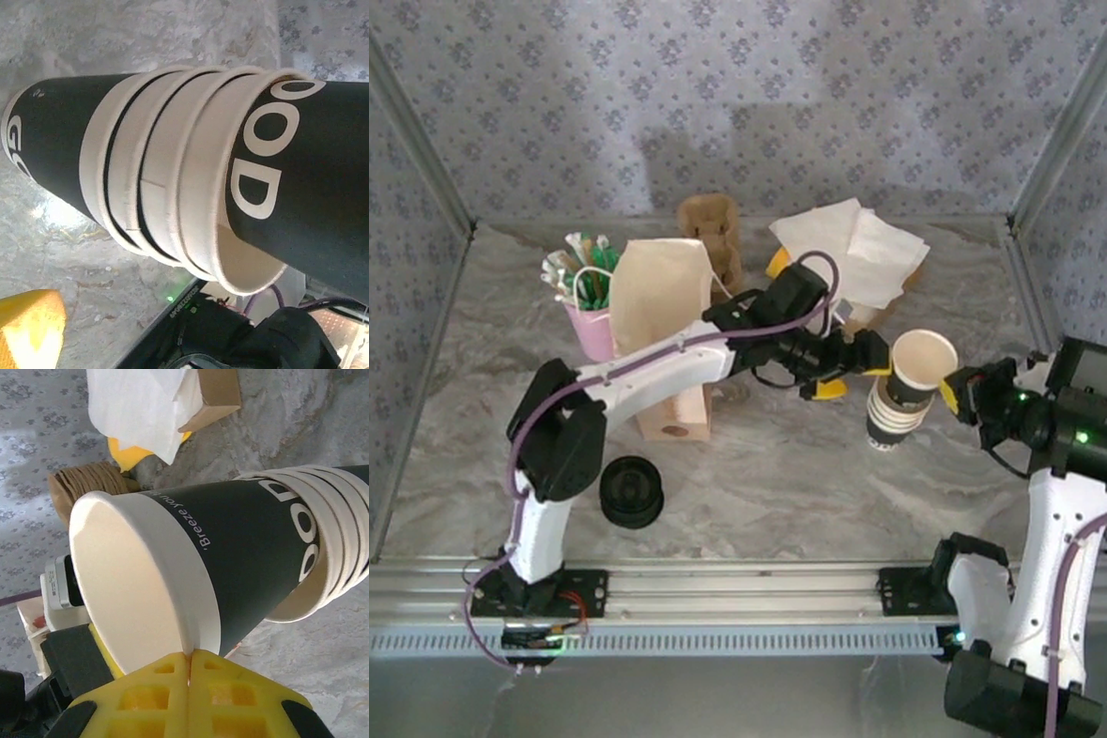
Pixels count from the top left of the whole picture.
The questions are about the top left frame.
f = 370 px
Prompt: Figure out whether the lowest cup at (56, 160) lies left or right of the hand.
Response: Left

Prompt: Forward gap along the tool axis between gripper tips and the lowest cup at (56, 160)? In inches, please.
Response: 2.9in

